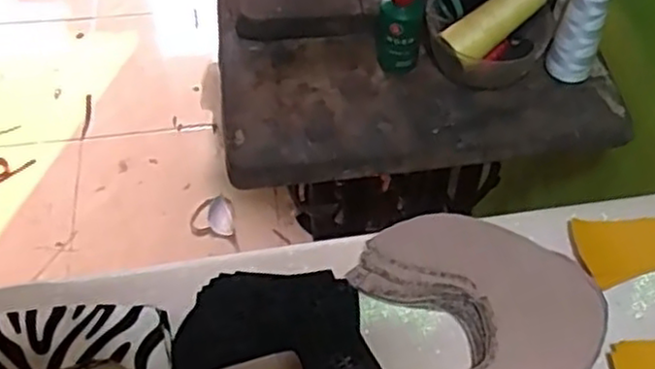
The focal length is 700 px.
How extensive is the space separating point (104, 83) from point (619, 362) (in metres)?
1.370

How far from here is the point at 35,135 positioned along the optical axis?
157.3cm

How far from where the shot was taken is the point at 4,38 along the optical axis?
173.0 centimetres

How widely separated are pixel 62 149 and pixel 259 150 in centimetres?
102.9

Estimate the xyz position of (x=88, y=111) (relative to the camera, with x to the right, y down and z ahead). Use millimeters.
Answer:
(-520, -164, 1615)

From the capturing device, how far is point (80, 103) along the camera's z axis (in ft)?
5.377

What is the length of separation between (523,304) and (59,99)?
1374 mm

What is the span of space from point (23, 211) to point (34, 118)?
0.790 feet

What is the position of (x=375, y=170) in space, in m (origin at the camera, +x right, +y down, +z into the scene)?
(0.045, -0.013, 0.641)

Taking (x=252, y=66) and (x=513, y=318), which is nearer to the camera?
(x=513, y=318)

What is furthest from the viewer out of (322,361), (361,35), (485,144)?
(361,35)

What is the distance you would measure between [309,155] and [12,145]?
1.129 metres

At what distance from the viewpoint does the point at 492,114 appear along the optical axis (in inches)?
26.08

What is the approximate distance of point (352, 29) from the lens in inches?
28.22

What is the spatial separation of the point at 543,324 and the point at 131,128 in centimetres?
124.4

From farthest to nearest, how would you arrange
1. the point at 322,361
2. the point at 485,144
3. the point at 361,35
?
the point at 361,35 > the point at 485,144 > the point at 322,361

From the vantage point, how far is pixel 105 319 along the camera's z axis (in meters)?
0.531

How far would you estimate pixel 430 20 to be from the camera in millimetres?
659

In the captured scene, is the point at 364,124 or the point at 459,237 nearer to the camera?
the point at 459,237

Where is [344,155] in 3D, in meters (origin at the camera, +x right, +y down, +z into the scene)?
(0.017, -0.026, 0.639)

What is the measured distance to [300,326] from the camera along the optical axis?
20.30 inches

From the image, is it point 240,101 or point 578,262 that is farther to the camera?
point 240,101

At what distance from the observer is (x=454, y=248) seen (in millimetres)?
532
